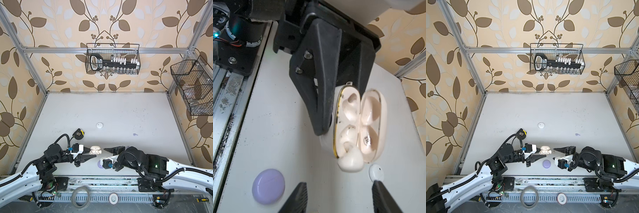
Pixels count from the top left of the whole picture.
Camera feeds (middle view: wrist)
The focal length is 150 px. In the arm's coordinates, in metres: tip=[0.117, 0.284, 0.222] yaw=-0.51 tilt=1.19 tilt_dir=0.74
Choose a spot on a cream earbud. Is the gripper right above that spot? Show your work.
Cream earbud: pixel (351, 160)
Spot straight below the gripper: (254, 207)
Gap right in the image ≈ 0.004 m
Gap up in the image ≈ 0.016 m
Image right, in the arm's axes = (cos(yaw), sin(yaw)) = (cos(-0.51), sin(-0.51)) = (0.873, -0.488)
Image up, in the arm's axes = (-sin(yaw), cos(yaw)) = (0.488, 0.873)
Move = gap right × image right + gap up × image up = 0.004 × (0.873, -0.488) + 0.016 × (0.488, 0.873) = (0.011, 0.012) m
Target = tip + move = (0.117, 0.284) + (0.011, 0.012) = (0.128, 0.296) m
Length of the move = √(0.011² + 0.012²) = 0.016 m
Lined up (within 0.02 m)? 0.016 < 0.02, so yes
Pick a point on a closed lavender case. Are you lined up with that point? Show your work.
Closed lavender case: pixel (268, 186)
Spot straight below the gripper: (254, 207)
Gap right in the image ≈ 0.009 m
Gap up in the image ≈ 0.025 m
Image right, in the arm's axes = (cos(yaw), sin(yaw)) = (cos(-0.51), sin(-0.51)) = (0.873, -0.488)
Image up, in the arm's axes = (-sin(yaw), cos(yaw)) = (0.488, 0.873)
Move = gap right × image right + gap up × image up = 0.009 × (0.873, -0.488) + 0.025 × (0.488, 0.873) = (0.020, 0.017) m
Target = tip + move = (0.117, 0.284) + (0.020, 0.017) = (0.137, 0.301) m
Length of the move = √(0.020² + 0.017²) = 0.026 m
Lined up (within 0.02 m)? 0.026 ≥ 0.02, so no
